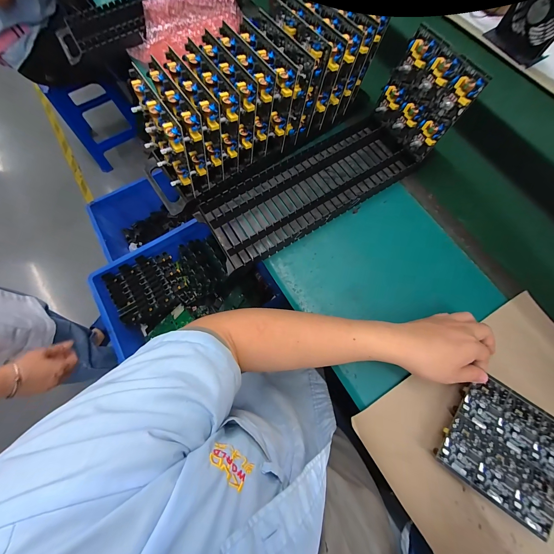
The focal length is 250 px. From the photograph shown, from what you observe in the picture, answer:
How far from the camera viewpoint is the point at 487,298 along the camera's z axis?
40.1 cm

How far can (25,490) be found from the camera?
124 millimetres

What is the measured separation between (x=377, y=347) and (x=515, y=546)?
294 mm

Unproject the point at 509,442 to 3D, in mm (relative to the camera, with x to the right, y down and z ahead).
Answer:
(300, 215, 324)

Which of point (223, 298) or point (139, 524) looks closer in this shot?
point (139, 524)

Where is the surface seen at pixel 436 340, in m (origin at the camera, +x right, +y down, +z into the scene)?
(0.194, 0.078, 0.306)

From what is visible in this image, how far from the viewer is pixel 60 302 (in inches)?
58.37

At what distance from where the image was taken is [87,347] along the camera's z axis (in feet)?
2.503

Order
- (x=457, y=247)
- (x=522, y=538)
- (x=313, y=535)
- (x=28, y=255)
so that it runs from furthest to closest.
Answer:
(x=28, y=255), (x=457, y=247), (x=522, y=538), (x=313, y=535)

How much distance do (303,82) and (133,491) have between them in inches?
19.55

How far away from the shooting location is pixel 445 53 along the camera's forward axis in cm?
36.1

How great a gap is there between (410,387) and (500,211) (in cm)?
37.2

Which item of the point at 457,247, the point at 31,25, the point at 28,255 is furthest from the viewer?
the point at 28,255

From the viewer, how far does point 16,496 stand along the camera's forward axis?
121 millimetres

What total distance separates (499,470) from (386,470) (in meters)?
0.134

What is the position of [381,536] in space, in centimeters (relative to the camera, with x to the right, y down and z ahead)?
(12.9, 31.9, 30.8)

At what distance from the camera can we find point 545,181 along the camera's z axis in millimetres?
525

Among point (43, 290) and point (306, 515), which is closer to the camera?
point (306, 515)

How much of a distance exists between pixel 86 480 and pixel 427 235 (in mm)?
520

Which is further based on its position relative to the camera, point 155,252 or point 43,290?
point 43,290

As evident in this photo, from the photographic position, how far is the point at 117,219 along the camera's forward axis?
117.3 centimetres

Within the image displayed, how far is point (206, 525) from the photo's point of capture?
0.503 ft

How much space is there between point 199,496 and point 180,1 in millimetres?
856
